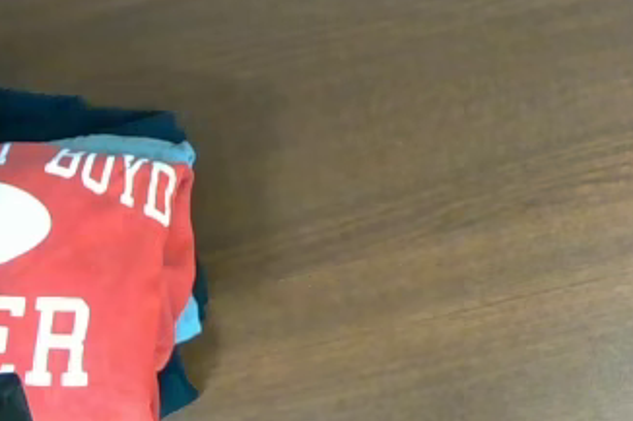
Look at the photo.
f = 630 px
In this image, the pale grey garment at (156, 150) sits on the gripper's left.
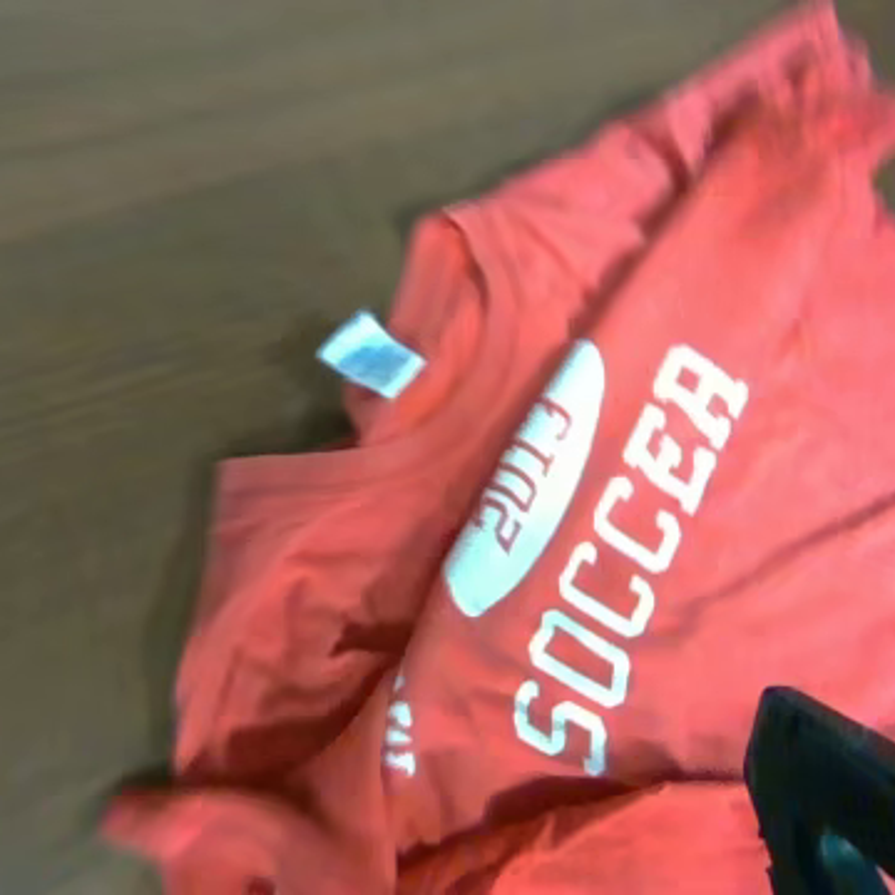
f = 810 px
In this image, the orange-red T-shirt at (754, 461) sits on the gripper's right.
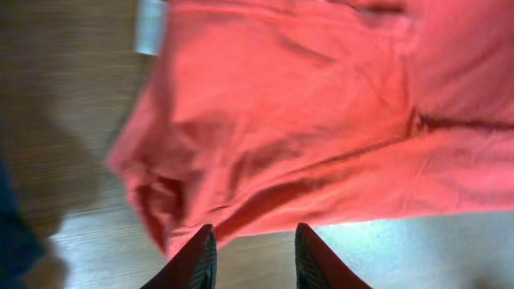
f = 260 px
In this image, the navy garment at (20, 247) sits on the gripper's left.
